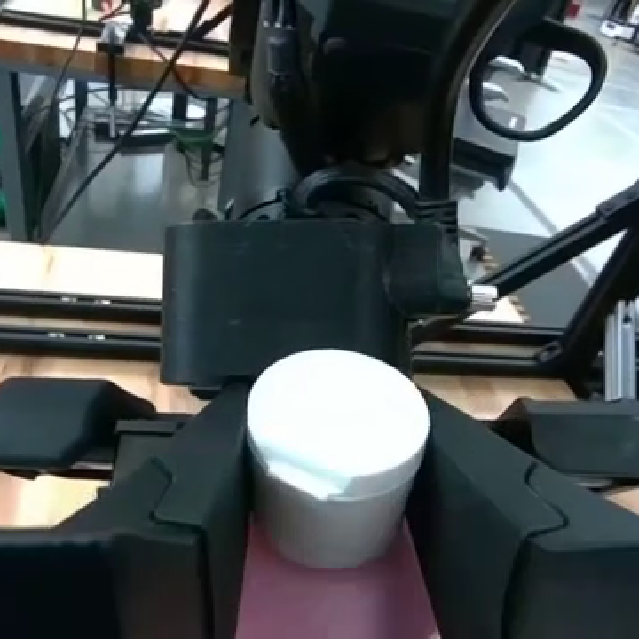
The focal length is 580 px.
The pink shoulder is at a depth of 9 centimeters.
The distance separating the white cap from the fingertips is 3 centimeters.
